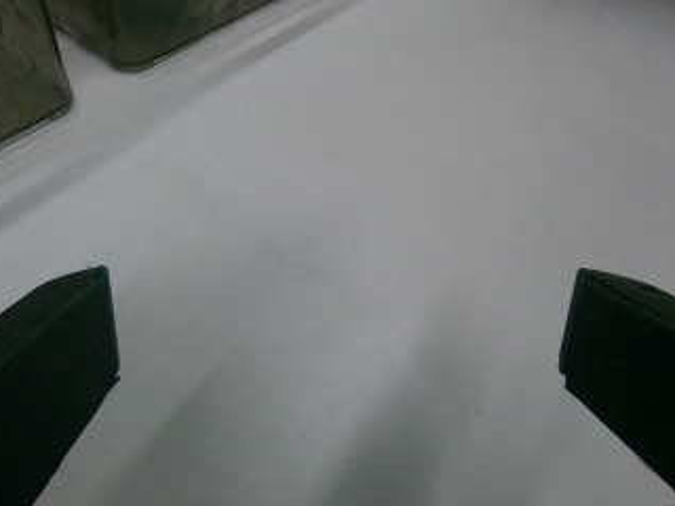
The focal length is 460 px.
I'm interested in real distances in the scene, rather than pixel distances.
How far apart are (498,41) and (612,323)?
236 mm

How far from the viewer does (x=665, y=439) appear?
70 mm

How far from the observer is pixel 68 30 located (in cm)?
19.2

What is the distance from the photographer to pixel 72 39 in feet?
0.646

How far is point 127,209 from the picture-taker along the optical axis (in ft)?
0.489

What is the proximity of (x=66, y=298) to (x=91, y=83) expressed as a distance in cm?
15.1

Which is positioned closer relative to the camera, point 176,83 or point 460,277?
point 460,277

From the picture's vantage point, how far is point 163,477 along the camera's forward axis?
0.347ft

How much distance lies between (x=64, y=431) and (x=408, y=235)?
0.125 metres

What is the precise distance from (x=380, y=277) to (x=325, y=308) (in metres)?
0.023

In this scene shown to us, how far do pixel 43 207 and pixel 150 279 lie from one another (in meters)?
0.047

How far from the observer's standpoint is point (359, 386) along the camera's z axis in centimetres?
12.9

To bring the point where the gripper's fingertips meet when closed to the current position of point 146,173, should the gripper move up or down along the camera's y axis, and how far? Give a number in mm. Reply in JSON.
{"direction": "up", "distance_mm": 36}

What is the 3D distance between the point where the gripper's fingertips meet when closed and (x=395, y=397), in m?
0.040

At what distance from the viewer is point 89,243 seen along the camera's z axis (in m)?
0.139

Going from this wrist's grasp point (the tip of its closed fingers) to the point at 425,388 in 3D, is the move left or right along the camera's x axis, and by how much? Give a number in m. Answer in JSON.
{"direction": "right", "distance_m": 0.025}

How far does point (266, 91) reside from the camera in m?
0.201

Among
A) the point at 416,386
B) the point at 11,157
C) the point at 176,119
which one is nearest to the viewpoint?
the point at 416,386

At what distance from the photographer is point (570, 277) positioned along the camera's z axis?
16.9cm

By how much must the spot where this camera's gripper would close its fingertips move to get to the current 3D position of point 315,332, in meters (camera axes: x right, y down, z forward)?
(-0.006, 0.016, 0.023)

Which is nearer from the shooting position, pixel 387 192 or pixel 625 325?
pixel 625 325

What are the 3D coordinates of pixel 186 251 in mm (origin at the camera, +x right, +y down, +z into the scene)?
(-49, 0, 144)

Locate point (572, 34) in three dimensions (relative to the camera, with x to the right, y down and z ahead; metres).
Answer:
(0.142, -0.132, 0.289)

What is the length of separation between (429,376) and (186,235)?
0.288ft

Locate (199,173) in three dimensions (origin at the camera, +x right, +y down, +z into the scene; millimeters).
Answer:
(-51, -29, 165)

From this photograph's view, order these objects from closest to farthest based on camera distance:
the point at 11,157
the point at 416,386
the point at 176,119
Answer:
1. the point at 416,386
2. the point at 11,157
3. the point at 176,119
